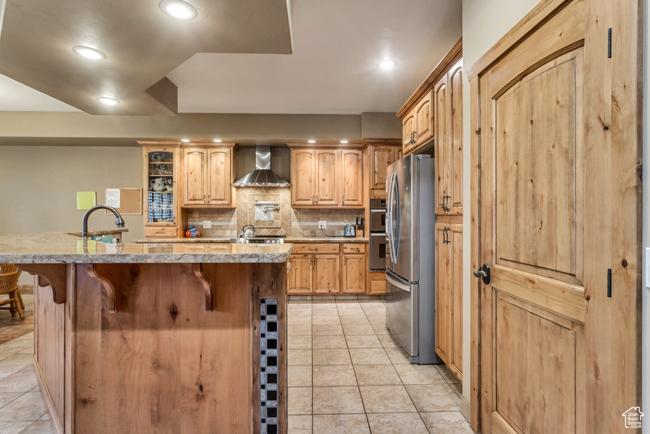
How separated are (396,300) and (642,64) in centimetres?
242

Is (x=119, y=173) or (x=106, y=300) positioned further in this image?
(x=119, y=173)

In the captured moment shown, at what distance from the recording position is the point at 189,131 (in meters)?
4.46

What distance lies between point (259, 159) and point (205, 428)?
3.97 m

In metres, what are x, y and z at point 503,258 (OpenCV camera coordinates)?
(0.87, 0.20, 1.51)

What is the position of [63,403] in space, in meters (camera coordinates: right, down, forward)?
(-1.30, 0.93, 1.54)

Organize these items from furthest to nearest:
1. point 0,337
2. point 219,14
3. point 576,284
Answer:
point 0,337, point 219,14, point 576,284

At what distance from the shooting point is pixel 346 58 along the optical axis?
297cm

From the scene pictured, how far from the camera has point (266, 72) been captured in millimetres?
3264

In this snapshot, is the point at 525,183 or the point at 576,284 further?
the point at 525,183

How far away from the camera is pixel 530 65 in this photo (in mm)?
1289

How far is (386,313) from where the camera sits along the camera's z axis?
332 centimetres

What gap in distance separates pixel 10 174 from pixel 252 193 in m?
3.74

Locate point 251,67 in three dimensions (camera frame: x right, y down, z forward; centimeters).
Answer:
(-75, -153, 316)

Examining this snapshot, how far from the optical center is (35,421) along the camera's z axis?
72.4 inches

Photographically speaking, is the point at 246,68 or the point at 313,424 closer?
the point at 313,424

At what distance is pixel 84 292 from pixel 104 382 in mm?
436

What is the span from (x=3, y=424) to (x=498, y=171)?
313 centimetres

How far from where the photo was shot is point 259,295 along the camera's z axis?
4.72 feet

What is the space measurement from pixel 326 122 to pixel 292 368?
3.32m

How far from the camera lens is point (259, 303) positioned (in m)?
1.44

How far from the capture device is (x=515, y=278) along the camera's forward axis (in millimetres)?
1405

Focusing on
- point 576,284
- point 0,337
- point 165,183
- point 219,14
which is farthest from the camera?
point 165,183
